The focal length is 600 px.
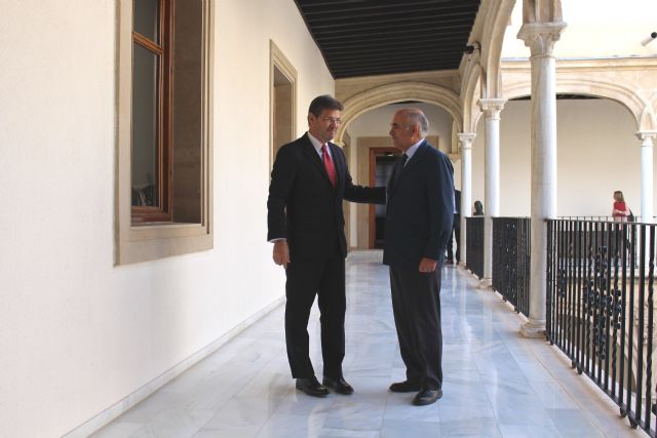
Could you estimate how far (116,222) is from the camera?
2.89m

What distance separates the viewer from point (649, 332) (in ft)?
8.87

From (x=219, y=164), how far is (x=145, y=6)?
1.20 metres

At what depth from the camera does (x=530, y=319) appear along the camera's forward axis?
193 inches

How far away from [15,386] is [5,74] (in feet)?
3.65

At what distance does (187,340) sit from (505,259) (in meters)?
4.09

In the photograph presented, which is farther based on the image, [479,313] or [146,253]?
[479,313]

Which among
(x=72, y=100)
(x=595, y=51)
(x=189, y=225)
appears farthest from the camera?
(x=595, y=51)

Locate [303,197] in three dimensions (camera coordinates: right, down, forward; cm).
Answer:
(-13, -12, 322)

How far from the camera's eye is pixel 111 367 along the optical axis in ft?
9.34

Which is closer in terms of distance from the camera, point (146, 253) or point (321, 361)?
point (146, 253)

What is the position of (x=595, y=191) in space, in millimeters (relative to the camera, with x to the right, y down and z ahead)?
(6859, -711, 15414)

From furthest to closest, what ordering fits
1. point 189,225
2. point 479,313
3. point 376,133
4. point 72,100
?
point 376,133 → point 479,313 → point 189,225 → point 72,100

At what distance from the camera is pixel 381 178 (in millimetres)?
16688

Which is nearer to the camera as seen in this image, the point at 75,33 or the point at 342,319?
the point at 75,33

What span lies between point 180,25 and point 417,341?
264 centimetres

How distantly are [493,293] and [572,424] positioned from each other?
467 cm

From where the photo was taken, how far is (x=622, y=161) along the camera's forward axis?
1541cm

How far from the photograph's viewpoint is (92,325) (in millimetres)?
2686

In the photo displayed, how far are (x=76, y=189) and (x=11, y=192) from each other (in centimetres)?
43

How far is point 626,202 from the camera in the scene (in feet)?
50.2

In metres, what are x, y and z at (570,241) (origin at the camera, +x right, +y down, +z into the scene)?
(1.69, 0.16, 4.20)

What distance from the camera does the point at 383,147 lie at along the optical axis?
1606cm
